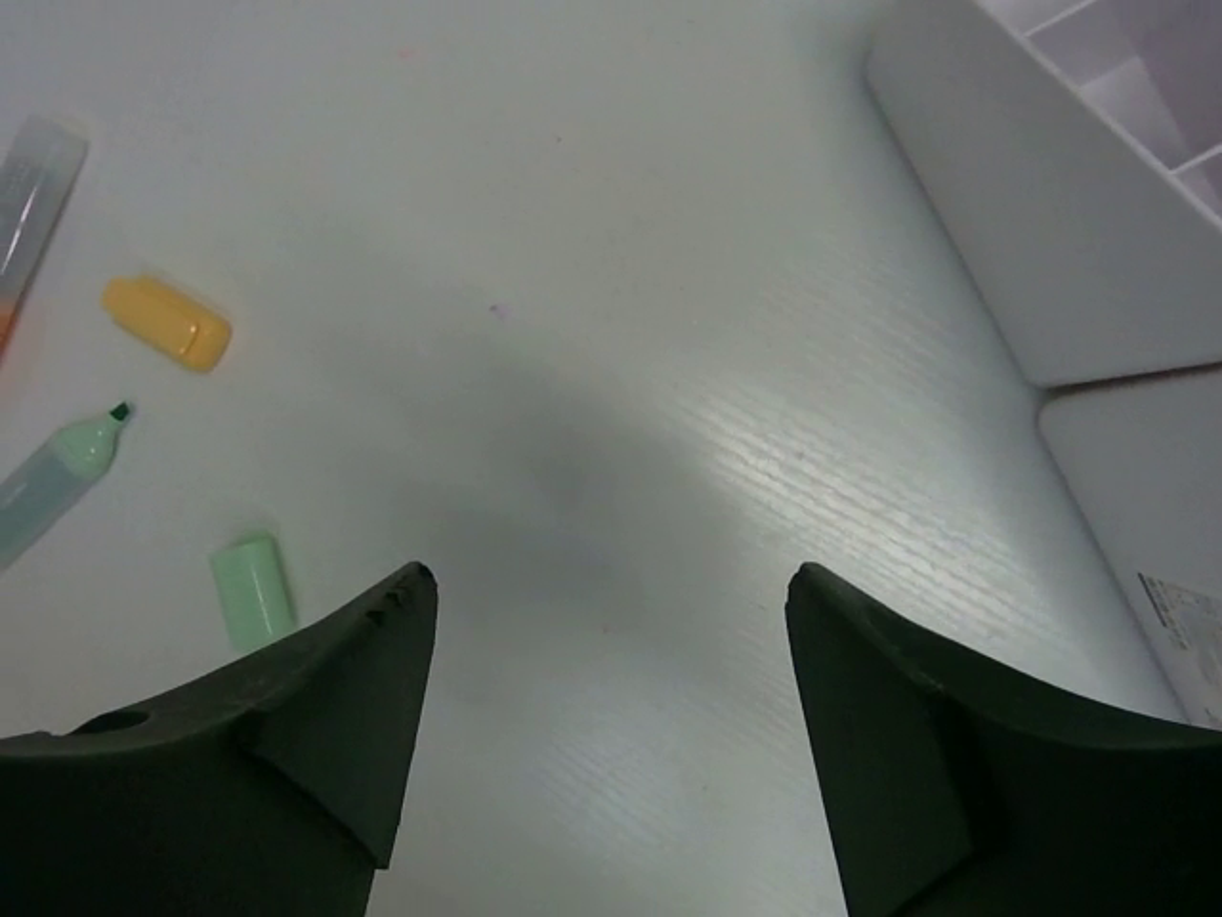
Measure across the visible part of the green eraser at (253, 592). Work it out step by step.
True size ≈ 2.5 cm
Edge pixels: (219, 601), (286, 584)
Size in pixels = √((286 - 219)² + (601 - 584)²) = 69 px
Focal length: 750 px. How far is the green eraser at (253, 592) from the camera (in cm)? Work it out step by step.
Depth = focal length × true size / size in pixels = 750 × 2.5 / 69 = 27.2 cm
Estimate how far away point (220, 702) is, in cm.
8.1
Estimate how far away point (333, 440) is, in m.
0.297
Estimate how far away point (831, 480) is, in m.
0.283
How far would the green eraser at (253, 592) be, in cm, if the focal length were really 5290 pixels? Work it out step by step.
Depth = focal length × true size / size in pixels = 5290 × 2.5 / 69 = 191.7 cm
